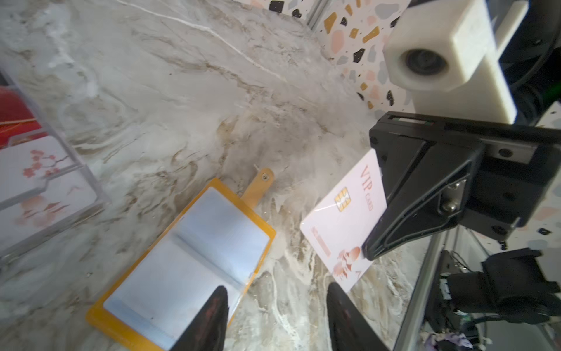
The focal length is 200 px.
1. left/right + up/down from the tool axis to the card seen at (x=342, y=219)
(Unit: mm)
Shift it 37 mm right and 25 mm up.
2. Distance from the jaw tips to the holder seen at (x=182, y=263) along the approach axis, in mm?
76 mm more.
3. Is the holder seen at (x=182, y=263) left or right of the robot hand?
From what I can see, left.
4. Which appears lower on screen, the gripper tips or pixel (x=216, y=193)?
The gripper tips are lower in the photo.
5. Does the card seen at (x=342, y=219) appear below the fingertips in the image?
No.
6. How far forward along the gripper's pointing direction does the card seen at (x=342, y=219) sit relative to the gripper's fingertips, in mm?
I'd say 25 mm.
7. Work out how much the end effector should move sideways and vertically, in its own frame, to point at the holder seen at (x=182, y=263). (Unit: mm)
Shift 87 mm left and 59 mm down.
